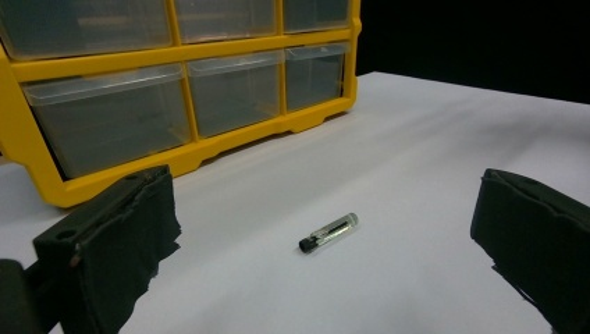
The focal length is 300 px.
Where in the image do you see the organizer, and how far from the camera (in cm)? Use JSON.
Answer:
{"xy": [173, 89], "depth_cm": 28.1}

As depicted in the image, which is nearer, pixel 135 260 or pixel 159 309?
pixel 135 260

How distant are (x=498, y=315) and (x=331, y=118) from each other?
323 millimetres

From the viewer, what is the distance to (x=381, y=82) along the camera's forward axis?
635mm

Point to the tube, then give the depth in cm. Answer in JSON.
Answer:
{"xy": [329, 233], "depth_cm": 21.9}

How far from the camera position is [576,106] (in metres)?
0.478

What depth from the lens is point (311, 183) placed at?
11.34 inches

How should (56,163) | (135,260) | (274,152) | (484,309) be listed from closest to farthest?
(135,260) < (484,309) < (56,163) < (274,152)

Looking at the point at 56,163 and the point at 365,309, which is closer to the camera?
the point at 365,309

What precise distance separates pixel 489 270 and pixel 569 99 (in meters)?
0.520

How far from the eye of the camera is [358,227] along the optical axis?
23.0cm

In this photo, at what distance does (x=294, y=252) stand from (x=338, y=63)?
0.990 feet

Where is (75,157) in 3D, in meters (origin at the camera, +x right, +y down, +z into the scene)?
(-0.182, -0.007, 0.249)

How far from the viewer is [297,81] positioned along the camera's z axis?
0.385 m

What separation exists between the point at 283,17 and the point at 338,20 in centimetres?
9.3

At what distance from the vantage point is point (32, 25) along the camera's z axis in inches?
8.15

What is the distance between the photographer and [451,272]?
0.190 metres

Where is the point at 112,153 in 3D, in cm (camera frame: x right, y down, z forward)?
(-16.2, -1.1, 26.7)

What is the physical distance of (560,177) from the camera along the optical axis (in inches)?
11.44
